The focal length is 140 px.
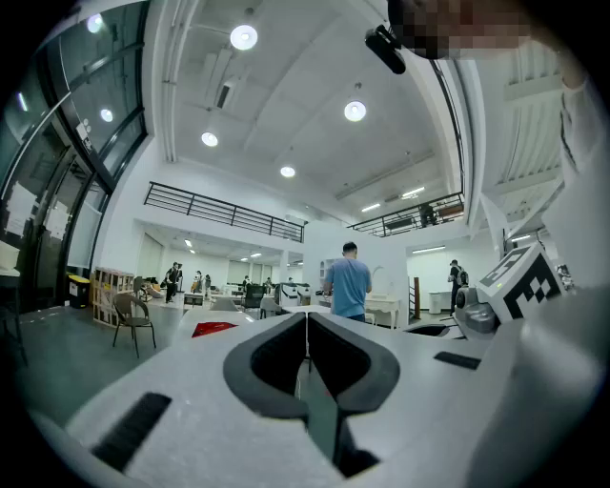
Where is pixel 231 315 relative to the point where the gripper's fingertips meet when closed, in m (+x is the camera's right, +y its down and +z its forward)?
(-0.813, 0.720, 1.255)

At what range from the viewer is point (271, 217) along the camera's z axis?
5774 mm

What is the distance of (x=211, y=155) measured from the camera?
172.65 inches

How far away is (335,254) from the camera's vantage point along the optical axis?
4.651 meters

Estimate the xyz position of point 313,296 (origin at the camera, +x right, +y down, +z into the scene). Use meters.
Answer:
(0.238, 1.707, 4.442)

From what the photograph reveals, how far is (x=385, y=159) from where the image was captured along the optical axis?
5221 millimetres

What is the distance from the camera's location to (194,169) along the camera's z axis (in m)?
4.180

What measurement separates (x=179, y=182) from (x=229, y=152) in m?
2.230

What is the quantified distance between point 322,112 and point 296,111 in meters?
0.832

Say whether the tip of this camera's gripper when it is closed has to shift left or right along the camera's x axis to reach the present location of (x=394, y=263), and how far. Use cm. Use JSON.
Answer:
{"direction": "right", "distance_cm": 219.4}

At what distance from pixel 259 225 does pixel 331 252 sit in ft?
9.625

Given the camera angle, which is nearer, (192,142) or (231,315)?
(231,315)

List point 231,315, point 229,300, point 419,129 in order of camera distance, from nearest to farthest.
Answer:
point 231,315 → point 229,300 → point 419,129

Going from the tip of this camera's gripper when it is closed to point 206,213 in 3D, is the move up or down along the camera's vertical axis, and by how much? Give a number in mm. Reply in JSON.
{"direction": "up", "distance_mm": 1097}

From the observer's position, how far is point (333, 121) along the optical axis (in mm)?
3970

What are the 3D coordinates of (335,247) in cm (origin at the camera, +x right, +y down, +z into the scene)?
(98.5, 12.3, 476.2)

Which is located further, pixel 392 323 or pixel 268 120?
pixel 268 120

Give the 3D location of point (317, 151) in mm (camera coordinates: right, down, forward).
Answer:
(495, -3762, 5239)

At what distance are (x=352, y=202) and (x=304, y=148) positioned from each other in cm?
459.9

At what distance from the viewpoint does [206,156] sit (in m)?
4.283

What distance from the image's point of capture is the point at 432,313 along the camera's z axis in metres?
3.729

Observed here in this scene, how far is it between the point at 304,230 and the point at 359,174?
149.94 inches

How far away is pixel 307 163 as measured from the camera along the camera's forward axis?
19.395 ft

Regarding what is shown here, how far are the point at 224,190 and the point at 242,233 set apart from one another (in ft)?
6.015

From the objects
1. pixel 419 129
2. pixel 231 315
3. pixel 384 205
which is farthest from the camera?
pixel 384 205

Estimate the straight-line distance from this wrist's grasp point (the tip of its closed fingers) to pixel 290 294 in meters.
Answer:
4.719

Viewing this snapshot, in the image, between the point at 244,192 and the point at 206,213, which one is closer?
the point at 206,213
